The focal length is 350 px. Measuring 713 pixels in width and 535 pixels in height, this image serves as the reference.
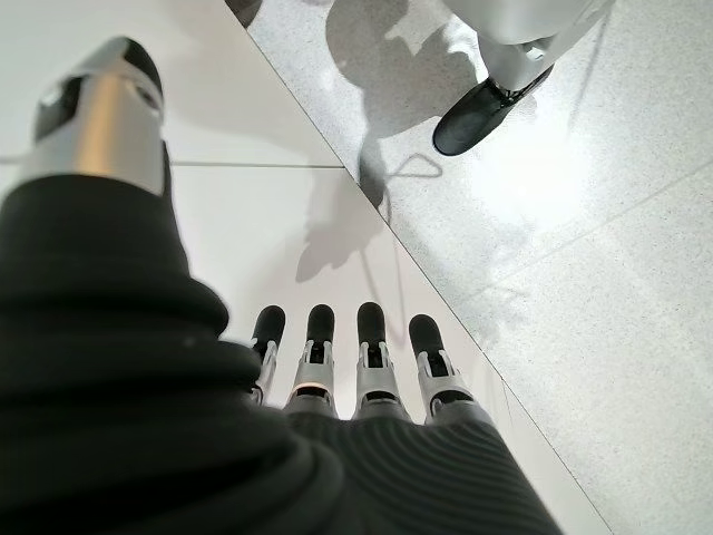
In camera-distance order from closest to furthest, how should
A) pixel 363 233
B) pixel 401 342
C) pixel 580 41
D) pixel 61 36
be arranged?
pixel 61 36, pixel 401 342, pixel 363 233, pixel 580 41

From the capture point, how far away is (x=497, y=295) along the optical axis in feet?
1.969

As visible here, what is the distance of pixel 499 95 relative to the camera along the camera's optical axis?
48.1 centimetres

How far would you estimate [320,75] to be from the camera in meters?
0.602

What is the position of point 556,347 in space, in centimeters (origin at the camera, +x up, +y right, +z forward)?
(-16.5, 36.8, 59.4)

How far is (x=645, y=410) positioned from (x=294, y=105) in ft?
2.379

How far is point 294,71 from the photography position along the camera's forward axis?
2.011ft

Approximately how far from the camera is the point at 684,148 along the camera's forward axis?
1.632 ft

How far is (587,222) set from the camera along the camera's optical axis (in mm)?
544

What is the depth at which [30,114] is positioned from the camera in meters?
0.155

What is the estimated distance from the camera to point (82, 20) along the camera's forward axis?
0.739 feet

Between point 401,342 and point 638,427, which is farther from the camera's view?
point 638,427

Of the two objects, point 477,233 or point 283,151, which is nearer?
point 283,151

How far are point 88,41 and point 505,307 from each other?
622 mm

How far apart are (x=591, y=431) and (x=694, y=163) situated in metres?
0.444

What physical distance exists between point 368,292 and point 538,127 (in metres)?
0.406

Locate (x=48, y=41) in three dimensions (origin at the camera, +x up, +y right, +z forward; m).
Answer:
(0.108, -0.149, 0.190)

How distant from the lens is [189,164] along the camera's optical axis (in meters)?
0.225

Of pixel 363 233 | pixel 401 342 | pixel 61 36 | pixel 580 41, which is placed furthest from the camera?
pixel 580 41

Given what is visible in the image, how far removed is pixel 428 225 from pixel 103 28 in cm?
49.4

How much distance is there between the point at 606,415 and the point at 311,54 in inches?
30.42

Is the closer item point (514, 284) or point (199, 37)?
point (199, 37)

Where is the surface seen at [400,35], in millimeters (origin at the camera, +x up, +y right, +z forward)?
(331, 105, 560)
